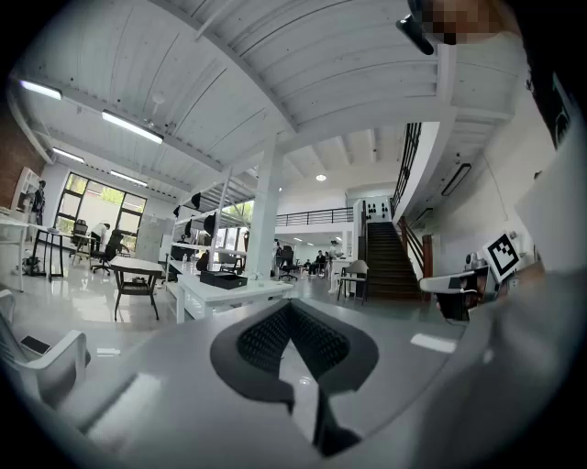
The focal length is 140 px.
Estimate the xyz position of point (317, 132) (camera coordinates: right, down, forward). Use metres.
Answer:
(0.394, -1.358, 1.625)

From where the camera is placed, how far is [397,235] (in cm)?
452.8

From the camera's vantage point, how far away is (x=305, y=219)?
8044 mm

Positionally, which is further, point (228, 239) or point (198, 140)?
point (228, 239)

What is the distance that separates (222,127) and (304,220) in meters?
6.636

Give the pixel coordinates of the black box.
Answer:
[224, 278]

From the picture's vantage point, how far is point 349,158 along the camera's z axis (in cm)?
666.0

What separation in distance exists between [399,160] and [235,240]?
9392 mm

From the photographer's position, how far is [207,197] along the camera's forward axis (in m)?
2.107

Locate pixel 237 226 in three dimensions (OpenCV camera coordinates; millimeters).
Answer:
(-851, -86, 2196)

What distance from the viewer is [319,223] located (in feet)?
24.859

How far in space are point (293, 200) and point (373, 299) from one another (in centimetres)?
737.6

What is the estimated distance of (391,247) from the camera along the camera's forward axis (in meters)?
4.031

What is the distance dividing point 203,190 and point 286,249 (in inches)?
127.47

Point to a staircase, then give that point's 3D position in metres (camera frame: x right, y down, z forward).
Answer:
[391, 260], at (3.003, 0.846, 3.484)

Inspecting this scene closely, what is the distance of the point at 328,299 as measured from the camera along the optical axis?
98.90 inches

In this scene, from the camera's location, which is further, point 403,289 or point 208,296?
point 403,289

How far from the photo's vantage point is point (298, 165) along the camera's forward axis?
725.0 centimetres

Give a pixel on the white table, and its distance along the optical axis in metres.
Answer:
(240, 293), 0.769 metres
